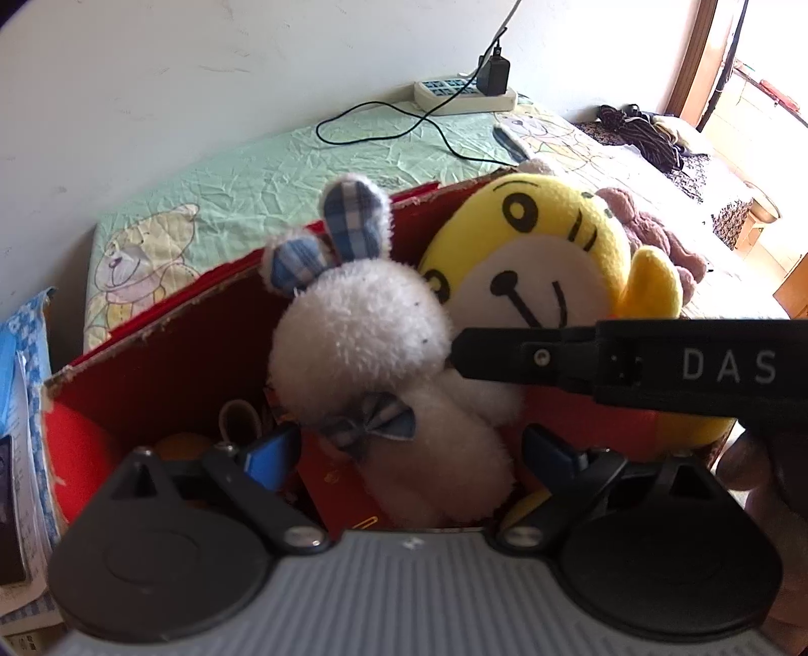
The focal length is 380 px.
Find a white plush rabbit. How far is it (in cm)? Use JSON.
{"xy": [360, 342], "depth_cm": 12.6}
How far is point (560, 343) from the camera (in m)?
0.089
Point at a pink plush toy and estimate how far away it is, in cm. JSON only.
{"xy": [644, 228], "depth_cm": 32.7}
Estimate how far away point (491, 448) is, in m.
0.140
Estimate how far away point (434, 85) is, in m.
0.519
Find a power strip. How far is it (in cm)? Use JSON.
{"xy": [433, 92], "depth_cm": 50.3}
